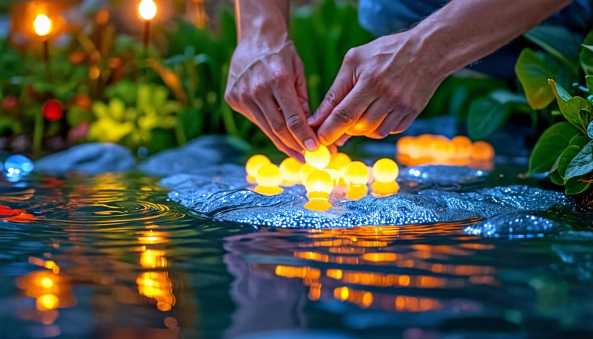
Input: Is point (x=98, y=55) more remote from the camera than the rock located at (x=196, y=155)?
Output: Yep
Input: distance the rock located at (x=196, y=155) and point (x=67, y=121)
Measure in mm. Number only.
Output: 393
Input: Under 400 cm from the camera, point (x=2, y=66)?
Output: Yep
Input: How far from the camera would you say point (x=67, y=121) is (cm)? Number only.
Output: 178.4
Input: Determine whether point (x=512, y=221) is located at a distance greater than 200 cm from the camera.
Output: Nope
